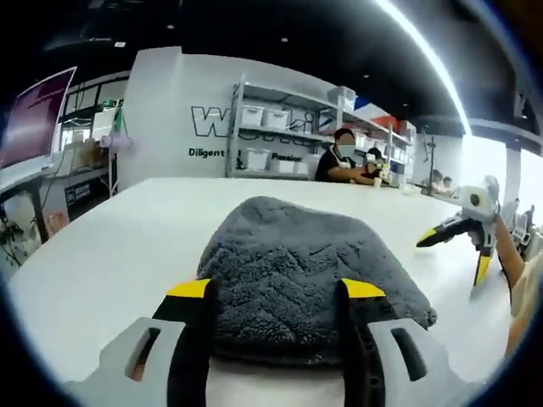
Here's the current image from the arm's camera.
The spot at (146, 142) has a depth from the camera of 1.94 m.
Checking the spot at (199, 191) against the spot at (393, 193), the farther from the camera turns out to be the spot at (393, 193).
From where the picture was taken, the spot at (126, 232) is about 0.23 m away.
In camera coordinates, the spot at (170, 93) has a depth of 1.89 m.
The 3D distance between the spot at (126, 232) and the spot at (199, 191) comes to 0.39 m.
